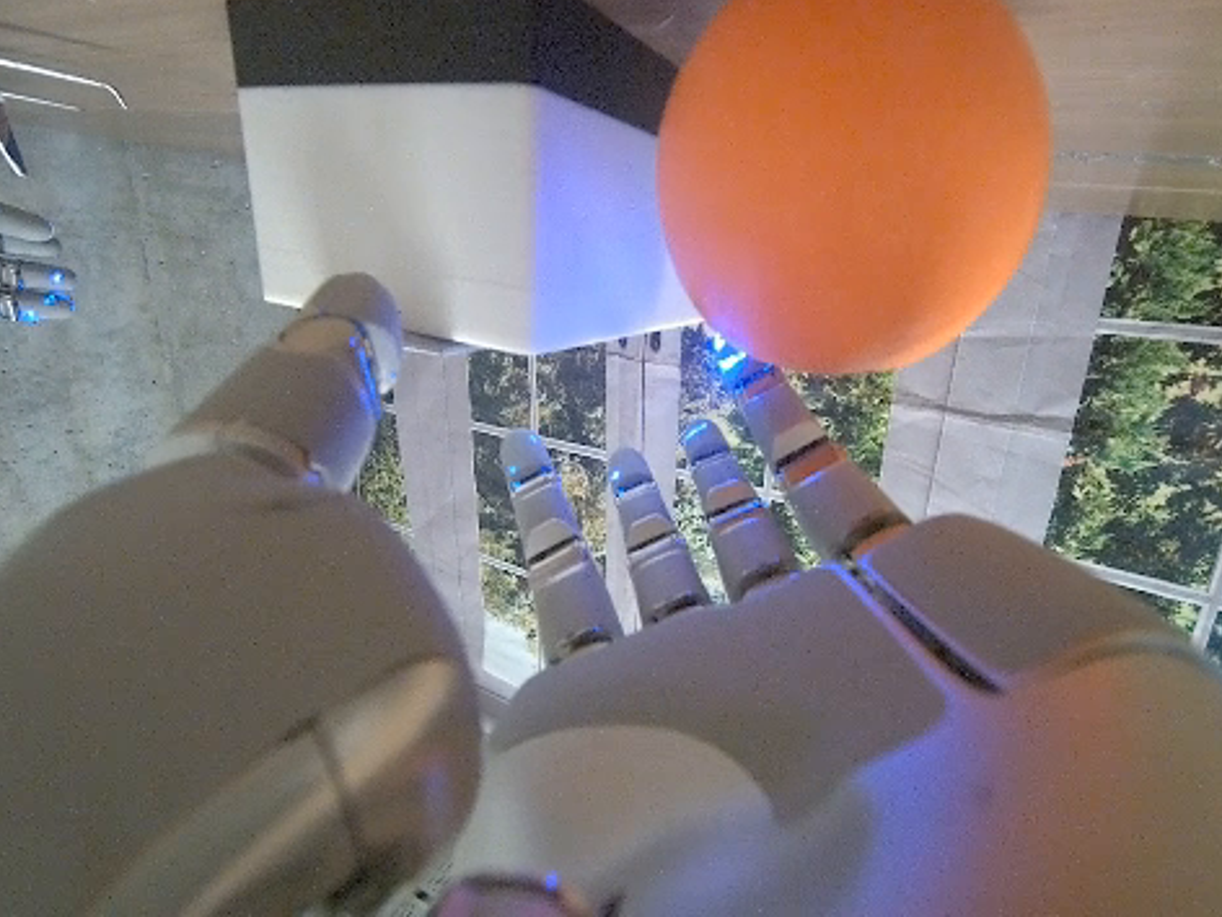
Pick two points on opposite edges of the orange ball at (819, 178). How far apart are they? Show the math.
Physical size ≈ 6.8 cm
Edges: (658, 178), (1047, 178)
Size in the image = 1047 - 658 = 389 px
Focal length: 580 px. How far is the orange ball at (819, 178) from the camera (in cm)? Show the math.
Distance = focal length · physical size / size in the image = 580 · 6.8 / 389 = 10.1 cm
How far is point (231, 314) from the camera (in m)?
0.88
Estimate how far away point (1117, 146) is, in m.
0.24
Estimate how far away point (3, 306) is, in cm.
33.2
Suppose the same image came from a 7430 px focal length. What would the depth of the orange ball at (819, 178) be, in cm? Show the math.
Distance = focal length · physical size / size in the image = 7430 · 6.8 / 389 = 129.9 cm
